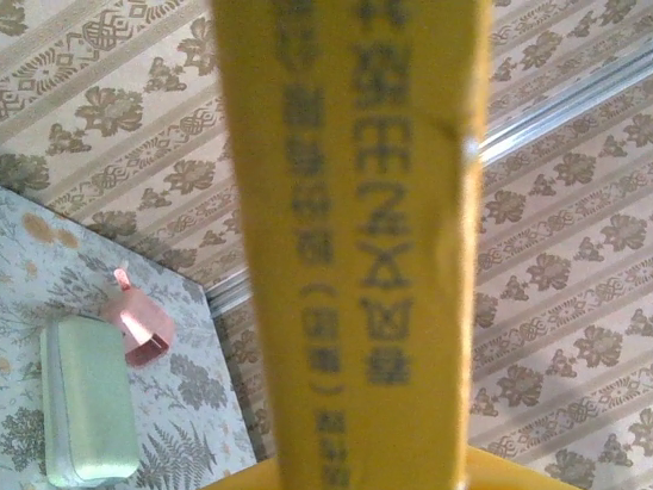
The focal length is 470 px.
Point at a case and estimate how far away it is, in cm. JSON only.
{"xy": [91, 440], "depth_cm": 41.1}
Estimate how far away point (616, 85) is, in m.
0.823
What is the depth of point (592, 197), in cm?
78.7
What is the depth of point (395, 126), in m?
0.037
